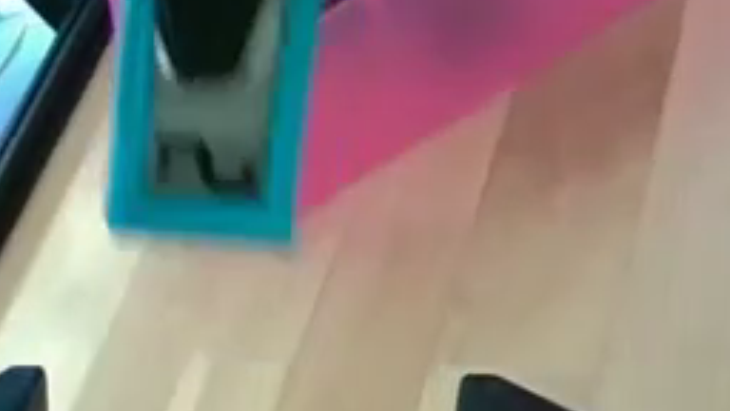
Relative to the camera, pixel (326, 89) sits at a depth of 29.5cm.
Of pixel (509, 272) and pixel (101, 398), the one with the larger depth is pixel (101, 398).
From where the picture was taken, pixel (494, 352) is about 26.4cm away.
